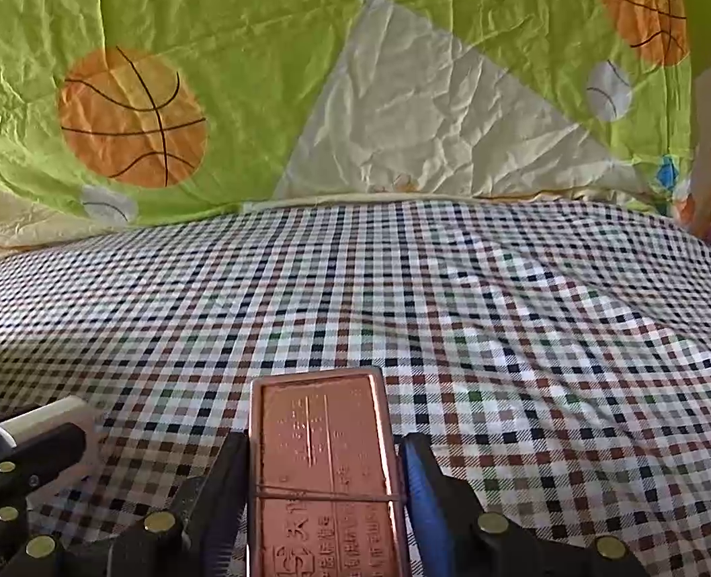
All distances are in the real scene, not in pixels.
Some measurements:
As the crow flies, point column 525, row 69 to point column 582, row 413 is 0.323 meters.
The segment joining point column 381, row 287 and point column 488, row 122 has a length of 0.214 meters.
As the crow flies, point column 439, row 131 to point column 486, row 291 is 0.182 meters.
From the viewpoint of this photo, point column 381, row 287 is 0.292 meters away.
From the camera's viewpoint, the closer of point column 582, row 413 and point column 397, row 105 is point column 582, row 413.
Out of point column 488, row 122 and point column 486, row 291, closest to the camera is point column 486, row 291.
